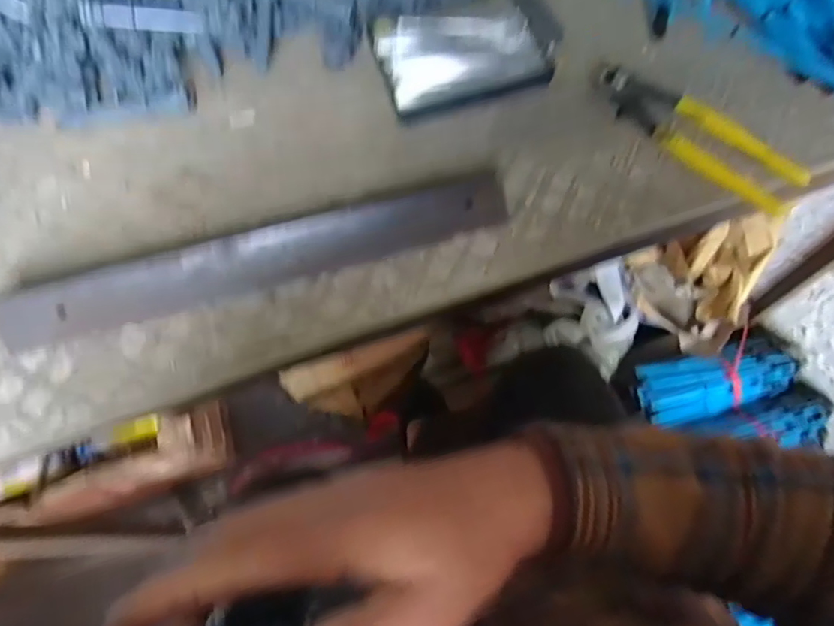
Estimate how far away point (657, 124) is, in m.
0.40
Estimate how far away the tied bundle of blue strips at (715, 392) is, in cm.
94.3
